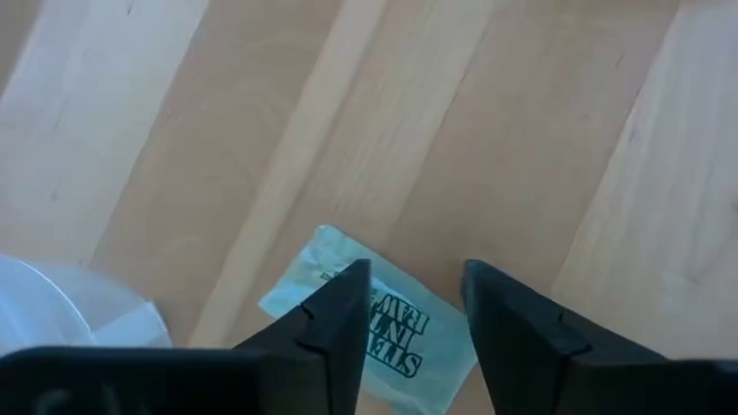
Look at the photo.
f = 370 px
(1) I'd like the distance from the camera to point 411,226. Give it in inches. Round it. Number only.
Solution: 4
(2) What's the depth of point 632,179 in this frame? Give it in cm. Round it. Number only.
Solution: 10
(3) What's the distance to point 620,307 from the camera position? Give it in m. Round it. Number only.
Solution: 0.10
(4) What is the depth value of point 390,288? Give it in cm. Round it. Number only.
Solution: 11
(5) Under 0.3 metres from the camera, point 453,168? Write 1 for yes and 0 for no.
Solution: 1
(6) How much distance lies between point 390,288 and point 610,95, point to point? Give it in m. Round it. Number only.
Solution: 0.08
